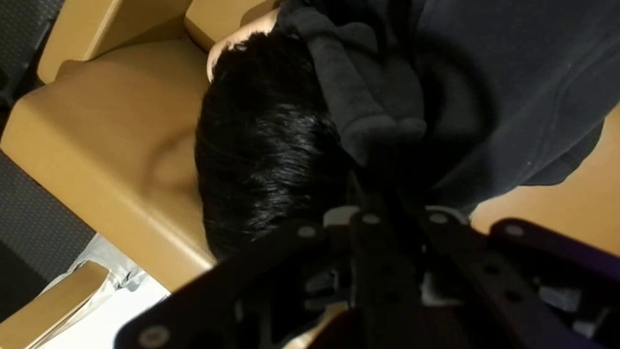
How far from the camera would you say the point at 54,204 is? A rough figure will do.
78 in

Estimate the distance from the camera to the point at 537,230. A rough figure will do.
5 in

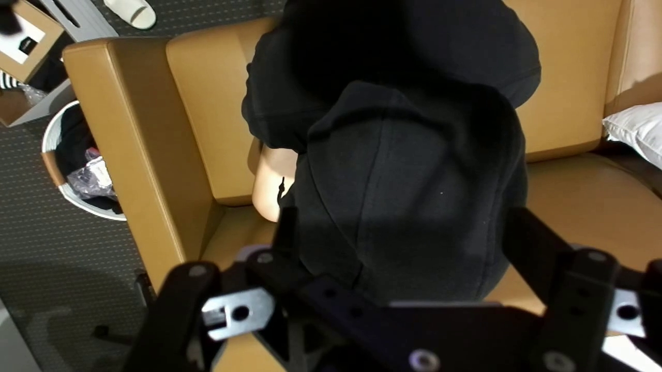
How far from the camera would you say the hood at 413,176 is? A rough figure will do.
11 in

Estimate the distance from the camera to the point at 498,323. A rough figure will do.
4 in

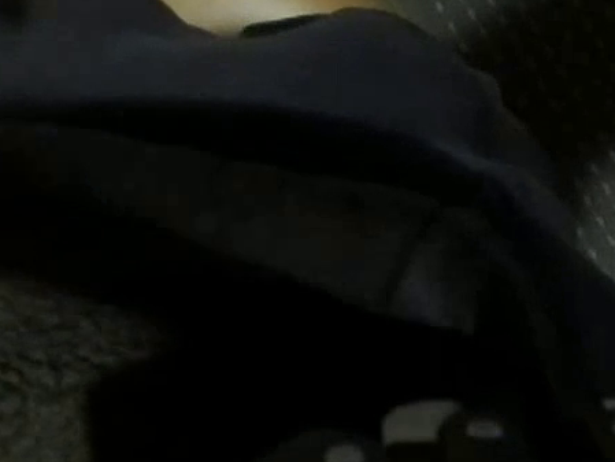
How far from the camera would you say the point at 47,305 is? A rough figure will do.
9 in

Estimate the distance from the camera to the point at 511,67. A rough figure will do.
46 in

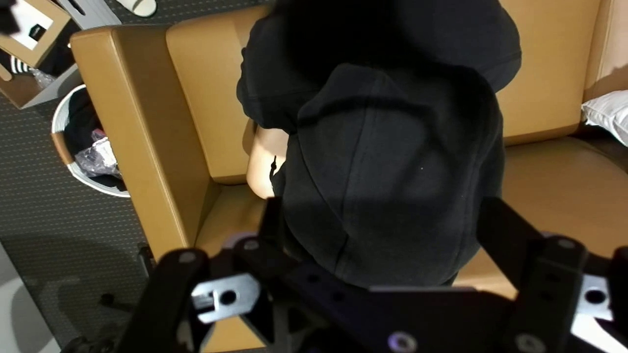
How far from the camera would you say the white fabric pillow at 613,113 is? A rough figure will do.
38 in

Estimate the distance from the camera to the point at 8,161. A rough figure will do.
62 in

